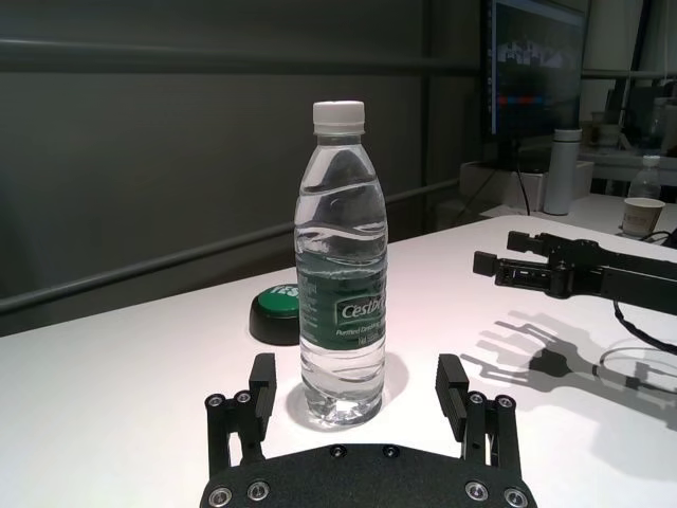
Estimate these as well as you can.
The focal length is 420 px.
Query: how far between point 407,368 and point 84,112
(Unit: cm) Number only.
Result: 81
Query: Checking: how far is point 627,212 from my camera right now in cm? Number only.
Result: 89
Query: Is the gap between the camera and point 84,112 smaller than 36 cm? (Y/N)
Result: N.
